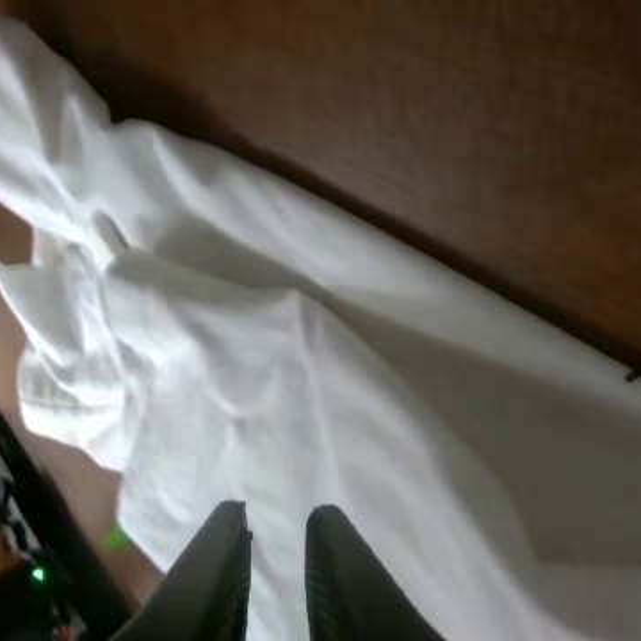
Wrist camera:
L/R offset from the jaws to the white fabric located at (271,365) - 0.1 inches left.
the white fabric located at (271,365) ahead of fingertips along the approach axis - 4.1 inches.
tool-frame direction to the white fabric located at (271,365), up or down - Down.
